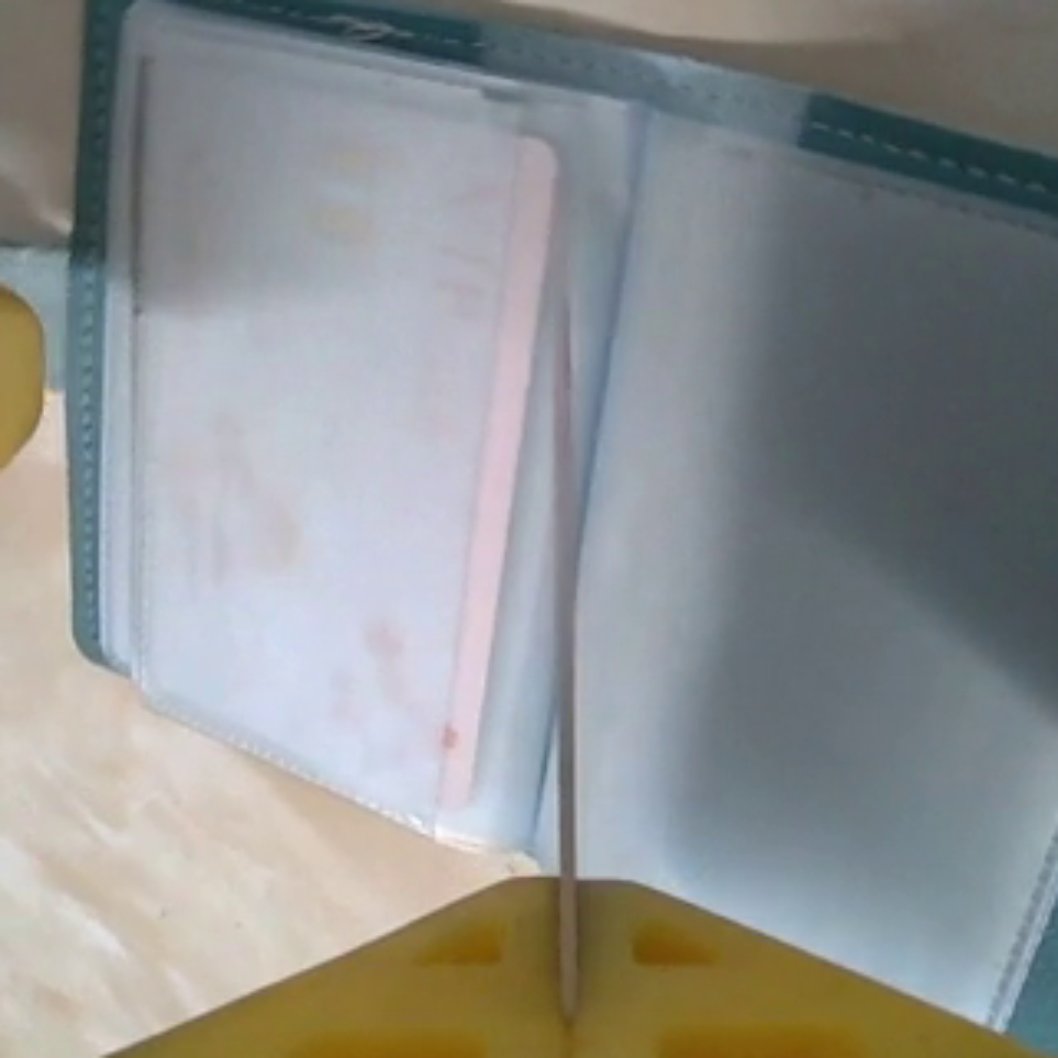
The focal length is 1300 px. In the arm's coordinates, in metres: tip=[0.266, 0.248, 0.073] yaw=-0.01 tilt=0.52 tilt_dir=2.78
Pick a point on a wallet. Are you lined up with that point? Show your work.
Wallet: pixel (980, 456)
Going straight down, the gripper lands at: (779, 697)
Gap right in the image ≈ 0.017 m
Gap up in the image ≈ 0.028 m
Image right, in the arm's axes = (cos(yaw), sin(yaw)) = (cos(-0.01), sin(-0.01)) = (1.000, -0.010)
Image up, in the arm's axes = (-sin(yaw), cos(yaw)) = (0.010, 1.000)
Move = gap right × image right + gap up × image up = 0.017 × (1.000, -0.010) + 0.028 × (0.010, 1.000) = (0.017, 0.028) m
Target = tip + move = (0.266, 0.248) + (0.017, 0.028) = (0.283, 0.276) m
Length of the move = √(0.017² + 0.028²) = 0.033 m
Lined up (within 0.02 m)? 0.033 ≥ 0.02, so no
